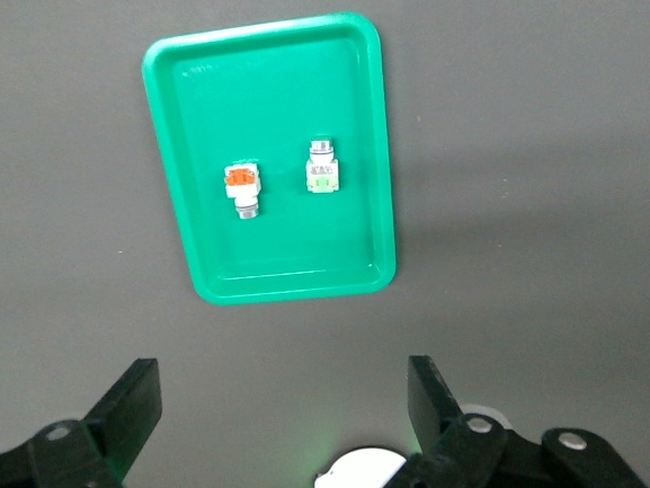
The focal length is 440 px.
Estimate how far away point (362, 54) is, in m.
0.477
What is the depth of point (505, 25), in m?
0.471
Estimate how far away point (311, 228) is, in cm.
56.5
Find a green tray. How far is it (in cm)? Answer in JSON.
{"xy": [246, 94], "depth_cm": 51.1}
